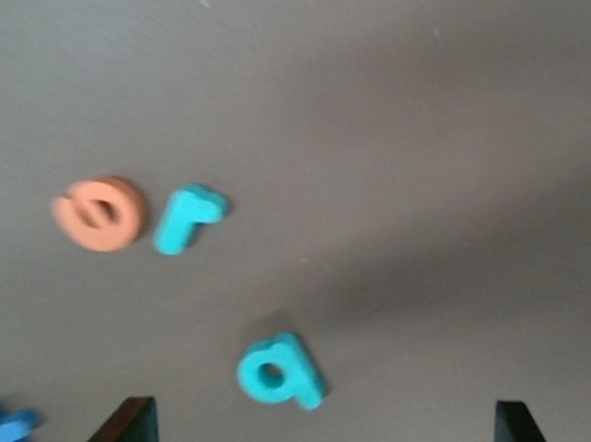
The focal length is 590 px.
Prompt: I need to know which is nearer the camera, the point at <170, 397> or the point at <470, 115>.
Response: point at <470, 115>

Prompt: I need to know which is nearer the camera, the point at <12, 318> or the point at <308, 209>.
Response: point at <308, 209>

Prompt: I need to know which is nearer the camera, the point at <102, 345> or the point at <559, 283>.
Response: point at <559, 283>

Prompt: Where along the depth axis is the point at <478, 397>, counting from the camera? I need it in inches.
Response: 8.9

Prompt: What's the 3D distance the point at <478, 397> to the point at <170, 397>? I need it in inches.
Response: 4.8

